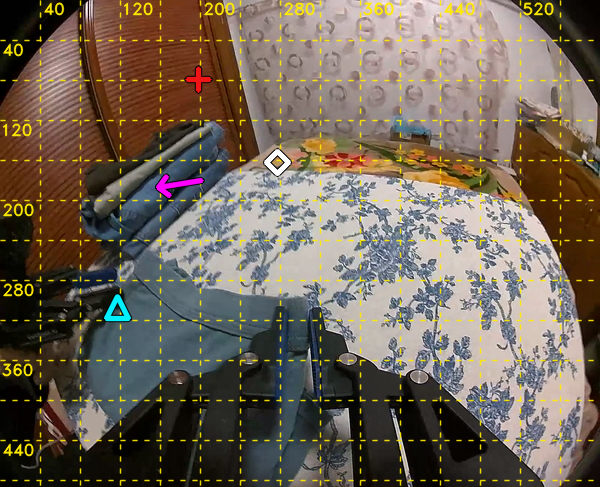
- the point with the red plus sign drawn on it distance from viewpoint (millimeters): 832
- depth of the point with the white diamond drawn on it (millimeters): 1117
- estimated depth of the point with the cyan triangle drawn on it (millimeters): 188
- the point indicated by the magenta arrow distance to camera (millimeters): 287
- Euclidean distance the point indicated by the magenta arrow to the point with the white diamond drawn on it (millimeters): 918
